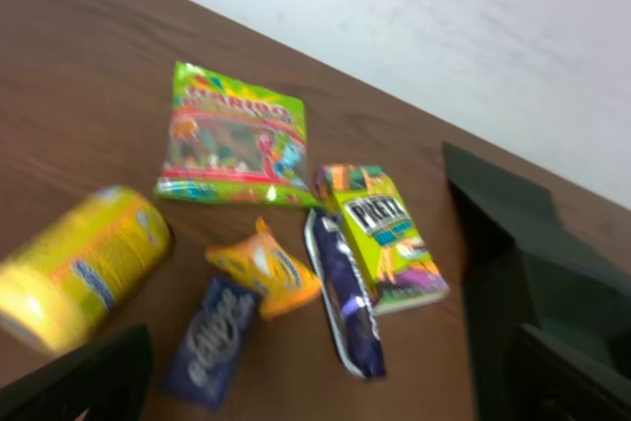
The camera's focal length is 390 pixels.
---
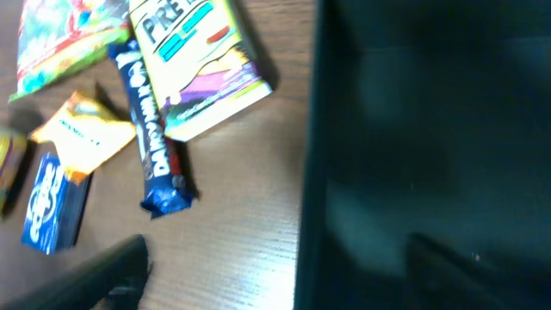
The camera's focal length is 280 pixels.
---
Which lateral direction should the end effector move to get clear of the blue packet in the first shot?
right
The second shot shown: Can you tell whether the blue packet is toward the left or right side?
left
